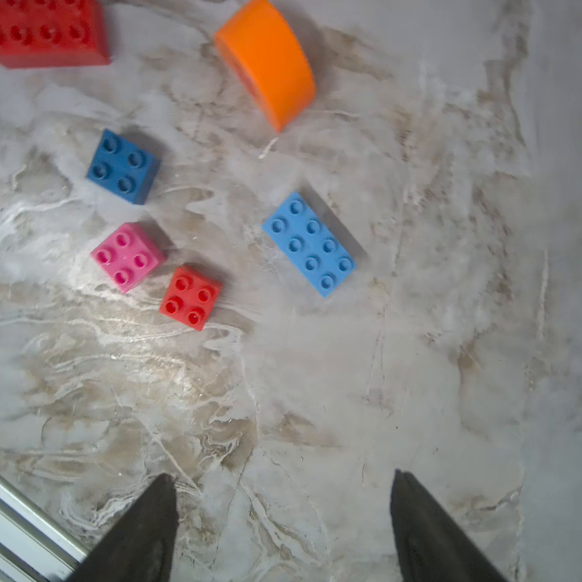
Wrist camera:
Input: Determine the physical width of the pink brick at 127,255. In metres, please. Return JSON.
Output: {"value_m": 0.034}
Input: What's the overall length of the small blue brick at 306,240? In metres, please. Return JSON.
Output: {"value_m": 0.063}
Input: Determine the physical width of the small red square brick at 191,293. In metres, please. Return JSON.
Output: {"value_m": 0.032}
